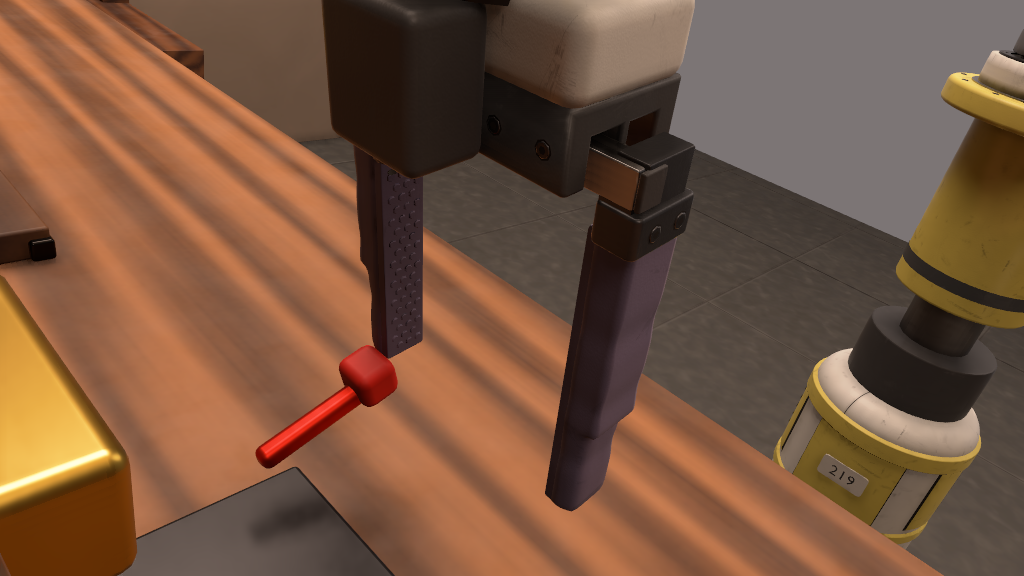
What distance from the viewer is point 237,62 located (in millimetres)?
2228

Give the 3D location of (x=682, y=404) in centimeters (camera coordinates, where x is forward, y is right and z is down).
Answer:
(39.3, 9.3, 6.3)

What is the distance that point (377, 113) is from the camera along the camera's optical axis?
0.506 feet

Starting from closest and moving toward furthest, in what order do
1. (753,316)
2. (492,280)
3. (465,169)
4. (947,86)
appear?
(492,280) < (947,86) < (753,316) < (465,169)

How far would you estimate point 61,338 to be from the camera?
0.340m

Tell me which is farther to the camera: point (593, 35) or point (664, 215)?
point (664, 215)

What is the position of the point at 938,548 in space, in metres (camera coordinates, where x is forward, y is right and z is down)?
(1.397, 0.824, 0.503)

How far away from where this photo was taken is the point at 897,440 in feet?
2.133

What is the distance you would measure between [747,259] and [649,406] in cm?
216.7

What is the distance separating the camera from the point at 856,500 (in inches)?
27.02

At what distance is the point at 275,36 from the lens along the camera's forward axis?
89.59 inches

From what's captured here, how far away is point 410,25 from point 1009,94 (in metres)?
0.574

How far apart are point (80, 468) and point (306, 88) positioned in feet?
8.425

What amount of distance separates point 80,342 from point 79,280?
57 millimetres

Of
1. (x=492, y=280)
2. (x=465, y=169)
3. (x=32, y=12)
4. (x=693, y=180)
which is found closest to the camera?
(x=492, y=280)

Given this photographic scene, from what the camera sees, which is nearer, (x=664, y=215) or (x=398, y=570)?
(x=664, y=215)

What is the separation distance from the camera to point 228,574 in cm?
23.2

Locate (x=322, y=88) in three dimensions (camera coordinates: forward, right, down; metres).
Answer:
(2.488, -0.652, -0.686)

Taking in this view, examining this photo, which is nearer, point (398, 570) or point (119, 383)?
point (398, 570)

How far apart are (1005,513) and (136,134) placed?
1.755m

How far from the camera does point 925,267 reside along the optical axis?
2.038 ft

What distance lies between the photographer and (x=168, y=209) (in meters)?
0.465

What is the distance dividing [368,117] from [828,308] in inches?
90.51
